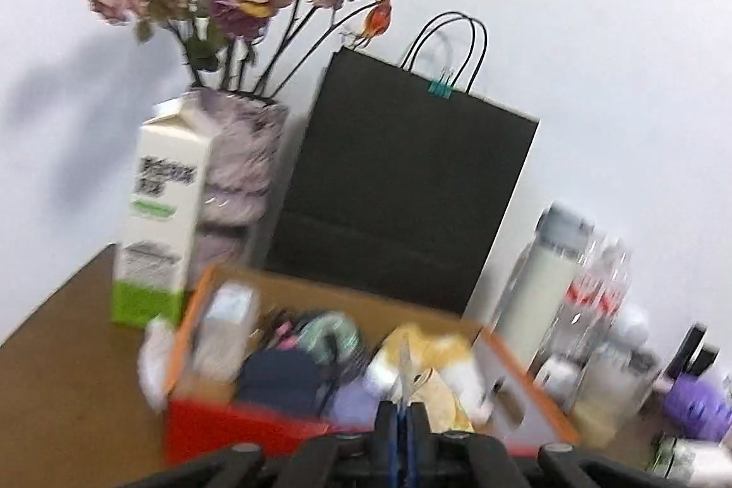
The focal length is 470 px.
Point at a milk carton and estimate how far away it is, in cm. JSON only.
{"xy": [163, 229], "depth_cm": 38.8}
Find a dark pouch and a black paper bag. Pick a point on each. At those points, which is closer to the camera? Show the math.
Dark pouch: pixel (280, 374), depth ≈ 37.8 cm
Black paper bag: pixel (397, 203), depth ≈ 53.4 cm
Depths: 37.8 < 53.4
Closer: dark pouch
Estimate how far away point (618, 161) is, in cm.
66.9
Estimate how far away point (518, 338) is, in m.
0.568
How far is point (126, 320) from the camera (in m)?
0.413
